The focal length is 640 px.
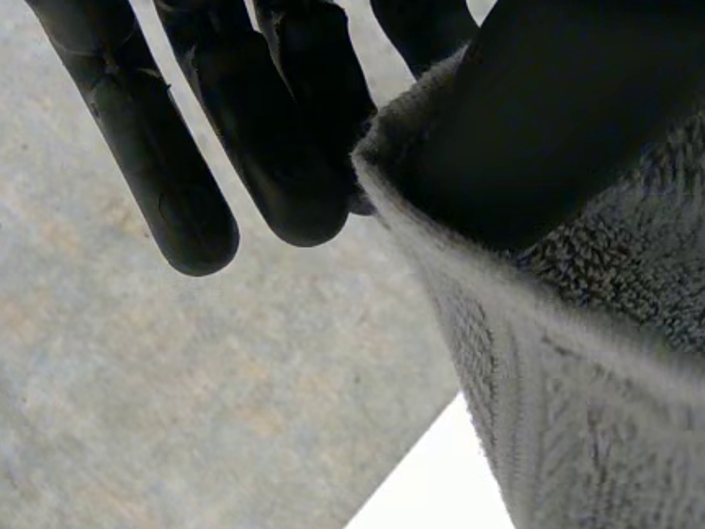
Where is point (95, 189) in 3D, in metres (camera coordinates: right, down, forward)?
(-0.266, -0.078, 0.674)

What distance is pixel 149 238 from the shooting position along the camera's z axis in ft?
2.246

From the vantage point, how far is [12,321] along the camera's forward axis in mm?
662

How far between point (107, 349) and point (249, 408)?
16.1 centimetres

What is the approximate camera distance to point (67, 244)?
670 mm

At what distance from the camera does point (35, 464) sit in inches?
26.30

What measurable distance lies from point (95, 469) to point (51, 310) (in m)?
0.171

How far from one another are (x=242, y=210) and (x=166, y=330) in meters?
0.150

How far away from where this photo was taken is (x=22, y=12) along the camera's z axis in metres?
0.660

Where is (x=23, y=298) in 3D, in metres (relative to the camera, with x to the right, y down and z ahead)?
(-0.333, 0.035, 0.663)

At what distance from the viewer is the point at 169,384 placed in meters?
0.689

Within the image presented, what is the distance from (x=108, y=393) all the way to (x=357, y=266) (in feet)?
0.965

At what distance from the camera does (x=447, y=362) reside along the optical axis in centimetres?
74.2

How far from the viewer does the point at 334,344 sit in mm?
719

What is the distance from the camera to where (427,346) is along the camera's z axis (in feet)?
2.420

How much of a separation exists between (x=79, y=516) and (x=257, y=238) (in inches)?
13.43

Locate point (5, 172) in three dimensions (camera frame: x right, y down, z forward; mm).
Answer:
(-350, -93, 659)

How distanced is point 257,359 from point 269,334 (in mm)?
29
